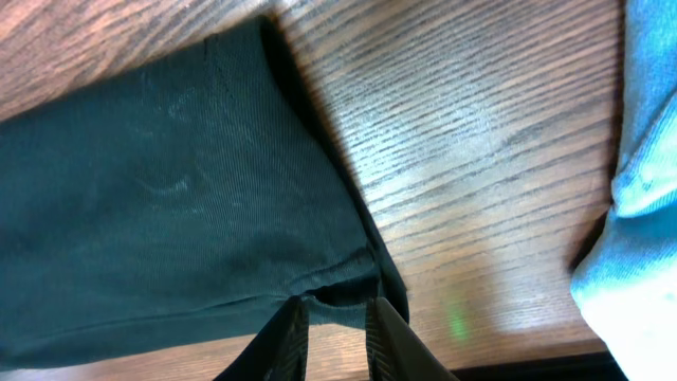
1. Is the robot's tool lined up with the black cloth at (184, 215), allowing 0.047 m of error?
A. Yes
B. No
B
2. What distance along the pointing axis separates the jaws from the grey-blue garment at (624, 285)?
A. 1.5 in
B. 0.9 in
A
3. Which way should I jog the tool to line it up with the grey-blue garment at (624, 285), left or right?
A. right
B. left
A
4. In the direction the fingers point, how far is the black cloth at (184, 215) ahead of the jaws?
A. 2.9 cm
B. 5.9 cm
B
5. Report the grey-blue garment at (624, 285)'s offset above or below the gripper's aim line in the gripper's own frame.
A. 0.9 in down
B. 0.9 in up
A
